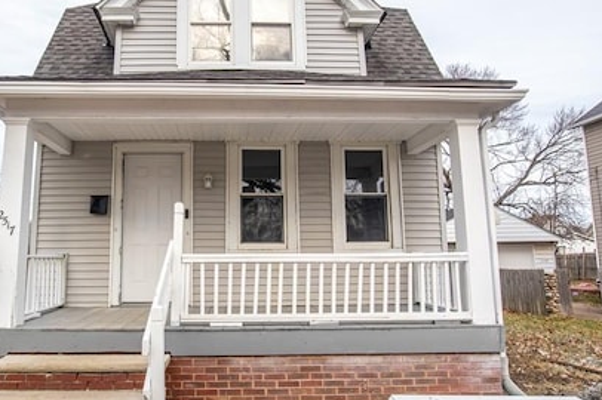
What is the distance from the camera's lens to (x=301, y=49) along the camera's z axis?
636 centimetres

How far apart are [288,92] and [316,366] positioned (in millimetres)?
2779

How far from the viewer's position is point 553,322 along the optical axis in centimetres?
1111

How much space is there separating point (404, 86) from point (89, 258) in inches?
180

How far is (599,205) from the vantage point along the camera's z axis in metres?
15.4

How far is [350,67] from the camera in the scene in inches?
257

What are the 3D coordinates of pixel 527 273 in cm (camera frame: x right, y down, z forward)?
(584, 191, 1261)

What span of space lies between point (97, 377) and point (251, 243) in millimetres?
2832

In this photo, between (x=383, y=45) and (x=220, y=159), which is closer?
(x=220, y=159)

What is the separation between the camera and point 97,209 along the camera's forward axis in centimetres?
565

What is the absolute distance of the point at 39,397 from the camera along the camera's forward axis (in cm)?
332

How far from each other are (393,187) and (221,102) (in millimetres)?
2963

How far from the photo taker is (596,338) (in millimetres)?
8832

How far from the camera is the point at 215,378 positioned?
13.7 ft

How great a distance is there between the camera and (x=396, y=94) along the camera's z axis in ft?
15.6

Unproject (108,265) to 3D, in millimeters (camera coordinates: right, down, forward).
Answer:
(-2661, 911, 5693)

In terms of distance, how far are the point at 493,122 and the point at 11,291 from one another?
18.1 ft

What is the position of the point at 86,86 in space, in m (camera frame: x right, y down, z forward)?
(-2.20, -1.16, 4.13)

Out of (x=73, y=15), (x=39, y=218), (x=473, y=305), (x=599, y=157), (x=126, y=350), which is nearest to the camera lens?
(x=126, y=350)

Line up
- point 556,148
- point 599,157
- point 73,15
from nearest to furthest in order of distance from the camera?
point 73,15
point 599,157
point 556,148

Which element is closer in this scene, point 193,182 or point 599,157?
point 193,182

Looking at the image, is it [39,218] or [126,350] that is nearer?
[126,350]

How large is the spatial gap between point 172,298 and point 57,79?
2.55 metres
